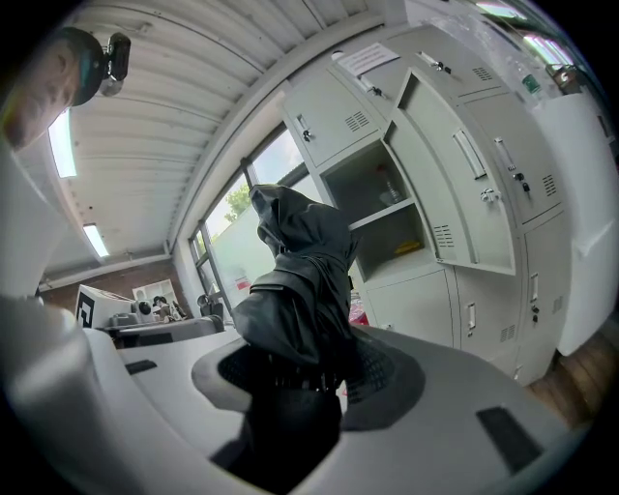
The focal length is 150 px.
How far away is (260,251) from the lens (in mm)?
1785

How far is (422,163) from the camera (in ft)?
0.891

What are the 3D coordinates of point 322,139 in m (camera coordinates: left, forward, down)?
(-0.049, 0.461, -0.399)

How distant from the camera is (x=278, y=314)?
69 millimetres

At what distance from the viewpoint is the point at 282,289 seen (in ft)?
0.250

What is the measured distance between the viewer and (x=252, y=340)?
63 millimetres

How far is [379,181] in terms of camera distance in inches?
27.03

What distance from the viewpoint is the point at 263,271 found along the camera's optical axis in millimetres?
1816

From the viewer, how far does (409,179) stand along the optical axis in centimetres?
35.5

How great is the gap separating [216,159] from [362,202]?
1.859 meters

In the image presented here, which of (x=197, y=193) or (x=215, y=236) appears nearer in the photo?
(x=197, y=193)

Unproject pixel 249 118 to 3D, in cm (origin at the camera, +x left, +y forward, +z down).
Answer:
(61.6, 114.1, -133.7)

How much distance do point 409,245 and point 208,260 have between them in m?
3.156

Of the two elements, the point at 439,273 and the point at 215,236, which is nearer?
the point at 439,273

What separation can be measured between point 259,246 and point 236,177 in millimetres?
1043

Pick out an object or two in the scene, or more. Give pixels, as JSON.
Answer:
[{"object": "umbrella", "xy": [300, 281]}]

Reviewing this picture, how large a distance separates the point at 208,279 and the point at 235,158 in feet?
8.174

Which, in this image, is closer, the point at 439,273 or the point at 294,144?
the point at 439,273
